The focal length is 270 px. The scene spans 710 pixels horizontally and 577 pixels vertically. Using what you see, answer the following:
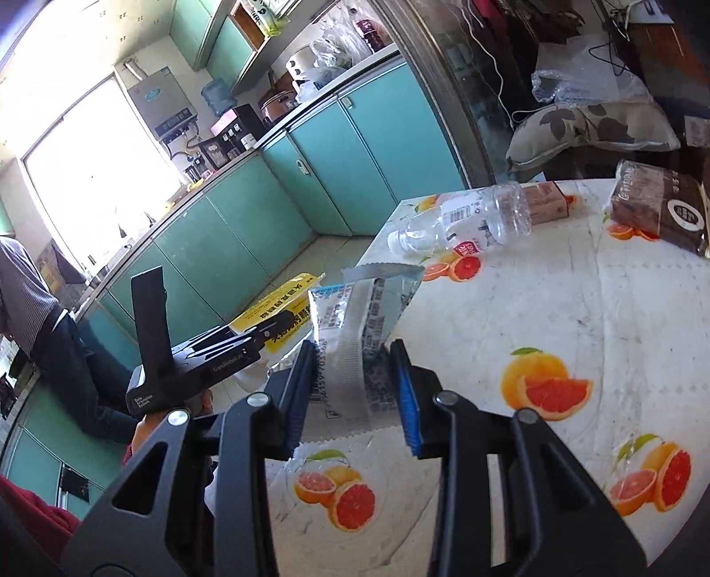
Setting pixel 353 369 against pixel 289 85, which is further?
pixel 289 85

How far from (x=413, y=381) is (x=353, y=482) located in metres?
0.137

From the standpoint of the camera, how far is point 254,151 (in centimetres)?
146.2

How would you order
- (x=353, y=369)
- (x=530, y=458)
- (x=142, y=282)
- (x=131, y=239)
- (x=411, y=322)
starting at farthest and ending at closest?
(x=131, y=239) > (x=411, y=322) > (x=142, y=282) > (x=353, y=369) > (x=530, y=458)

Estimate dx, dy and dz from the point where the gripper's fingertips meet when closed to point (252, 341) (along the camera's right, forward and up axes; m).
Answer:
(-0.079, 0.068, -0.012)

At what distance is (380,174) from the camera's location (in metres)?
1.013

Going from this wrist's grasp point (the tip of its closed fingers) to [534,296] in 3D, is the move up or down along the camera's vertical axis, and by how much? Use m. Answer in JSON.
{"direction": "up", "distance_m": 0.020}

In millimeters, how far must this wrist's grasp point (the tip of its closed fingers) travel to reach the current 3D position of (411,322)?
137

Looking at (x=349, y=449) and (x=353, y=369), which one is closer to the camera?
(x=353, y=369)

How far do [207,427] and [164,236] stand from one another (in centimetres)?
155.8

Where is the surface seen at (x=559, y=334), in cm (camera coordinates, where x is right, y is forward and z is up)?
(15.7, 16.1, -4.3)

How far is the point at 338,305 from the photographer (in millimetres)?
120

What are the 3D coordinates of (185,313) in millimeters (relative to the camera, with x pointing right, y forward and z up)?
(-975, 1365, -206)

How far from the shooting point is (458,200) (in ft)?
0.844

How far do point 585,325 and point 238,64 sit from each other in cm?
209.9

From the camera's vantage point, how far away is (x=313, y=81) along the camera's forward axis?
832 mm

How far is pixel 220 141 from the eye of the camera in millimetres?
1623

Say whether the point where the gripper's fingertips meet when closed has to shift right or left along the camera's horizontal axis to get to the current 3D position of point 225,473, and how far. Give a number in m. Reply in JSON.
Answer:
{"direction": "left", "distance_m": 0.031}

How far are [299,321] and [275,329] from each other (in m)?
0.038

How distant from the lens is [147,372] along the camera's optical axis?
150 mm

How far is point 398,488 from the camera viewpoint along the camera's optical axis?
142 mm

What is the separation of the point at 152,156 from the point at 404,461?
220.3cm

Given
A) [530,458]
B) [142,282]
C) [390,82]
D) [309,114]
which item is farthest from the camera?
[309,114]

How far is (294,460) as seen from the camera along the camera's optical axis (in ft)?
0.634

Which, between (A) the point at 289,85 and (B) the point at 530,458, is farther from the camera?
(A) the point at 289,85

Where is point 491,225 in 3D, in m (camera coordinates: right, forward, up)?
(0.126, 0.225, 0.049)

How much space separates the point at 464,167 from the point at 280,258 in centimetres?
138.9
